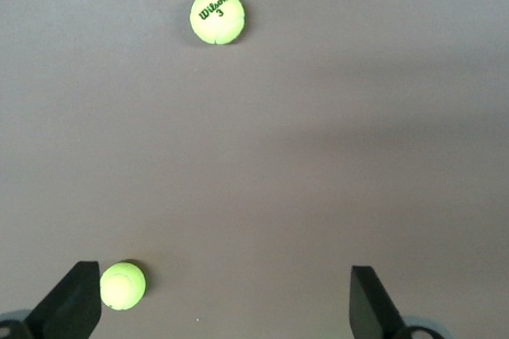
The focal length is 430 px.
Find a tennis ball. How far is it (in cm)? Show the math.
Position in the image: (216, 11)
Opposite edges: (190, 17), (244, 17)
Span in the image = 244 - 190 = 54 px
True span ≈ 6.7 cm
Depth = focal length · true span / span in the image = 430 · 6.7 / 54 = 53.4 cm
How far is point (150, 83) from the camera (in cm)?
59.9
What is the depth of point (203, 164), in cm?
62.7
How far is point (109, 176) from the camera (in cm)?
63.3
